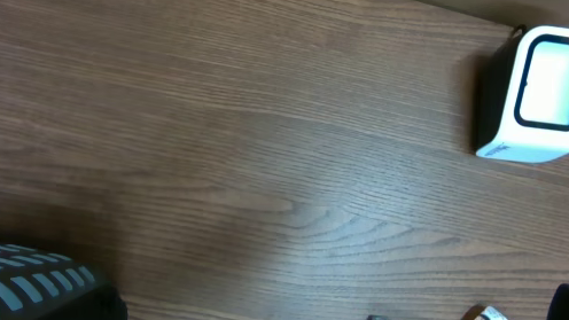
**Question:** So how far away from us is the surface at <348, 233> in this picture? Reply in plain English.
**Answer:** The surface at <348, 233> sits about 38.7 cm away.

**Question:** Which one is more in the foreground, the surface at <43, 301> or the surface at <60, 9>? Reply in plain English.
**Answer:** I'd say the surface at <43, 301>.

**Question:** depth from camera for the surface at <219, 45>
Reply in plain English.
**Answer:** It's roughly 41.0 cm from the lens.

**Question:** How far is the surface at <60, 9> located from the surface at <133, 49>? Reply in plain English.
**Answer:** ~8.5 cm

